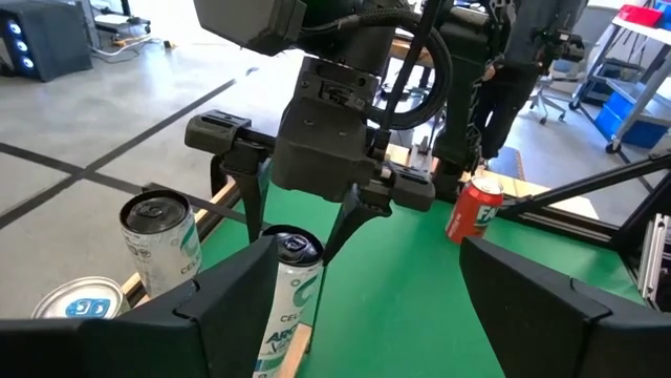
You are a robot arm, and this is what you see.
the slim can at (299, 246) offset left or right (inches; count right as positive):
-1.7
axial distance tip to the slim can at (299, 246) (inches):
6.0
